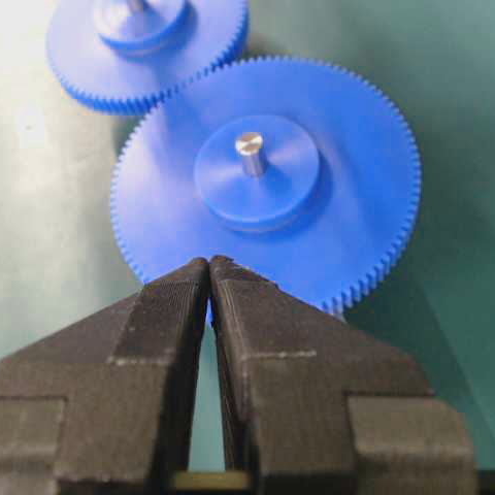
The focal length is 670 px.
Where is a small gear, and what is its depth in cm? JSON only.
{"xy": [121, 56], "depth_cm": 37.2}
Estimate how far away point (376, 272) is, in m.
0.289
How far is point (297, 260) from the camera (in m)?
0.297
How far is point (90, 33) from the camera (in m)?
0.386
